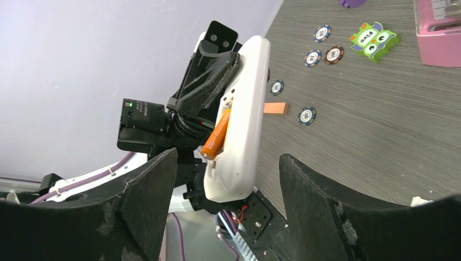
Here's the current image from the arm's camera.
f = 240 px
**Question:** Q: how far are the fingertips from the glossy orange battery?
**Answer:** Around 1.9 cm to the glossy orange battery.

